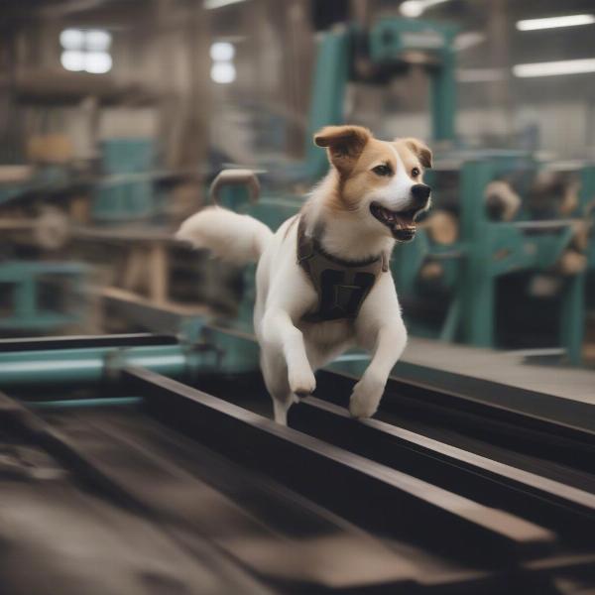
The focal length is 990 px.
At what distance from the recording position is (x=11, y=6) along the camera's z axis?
50.8 ft

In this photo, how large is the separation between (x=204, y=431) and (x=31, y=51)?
13387mm

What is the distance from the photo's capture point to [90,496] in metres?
2.10

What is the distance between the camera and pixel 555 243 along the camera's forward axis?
582cm

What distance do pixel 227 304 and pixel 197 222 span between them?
10.2 feet

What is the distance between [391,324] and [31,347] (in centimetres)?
175

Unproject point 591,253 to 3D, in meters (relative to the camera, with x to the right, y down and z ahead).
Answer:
(1.78, -0.27, 5.99)

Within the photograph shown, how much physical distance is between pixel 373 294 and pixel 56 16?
1446 cm

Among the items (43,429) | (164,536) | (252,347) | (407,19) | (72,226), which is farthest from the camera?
(72,226)

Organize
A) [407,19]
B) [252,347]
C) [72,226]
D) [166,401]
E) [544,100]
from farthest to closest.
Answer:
1. [544,100]
2. [72,226]
3. [407,19]
4. [252,347]
5. [166,401]

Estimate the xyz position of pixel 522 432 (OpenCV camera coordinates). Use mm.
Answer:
(677, 408, 2977)

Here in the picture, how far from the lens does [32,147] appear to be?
10227mm

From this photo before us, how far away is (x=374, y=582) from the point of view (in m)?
1.53

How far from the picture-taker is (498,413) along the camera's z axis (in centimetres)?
307

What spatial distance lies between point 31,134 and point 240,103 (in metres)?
3.57

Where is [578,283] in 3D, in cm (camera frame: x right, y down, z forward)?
(175, -9, 615)

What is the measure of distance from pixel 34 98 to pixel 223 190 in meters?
5.11

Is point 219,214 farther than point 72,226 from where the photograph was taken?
No

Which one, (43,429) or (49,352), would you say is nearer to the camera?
(43,429)

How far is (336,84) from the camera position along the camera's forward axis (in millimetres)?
5930

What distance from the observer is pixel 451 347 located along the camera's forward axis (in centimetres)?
439

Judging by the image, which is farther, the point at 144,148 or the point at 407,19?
the point at 144,148

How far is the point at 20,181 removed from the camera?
9.36 meters
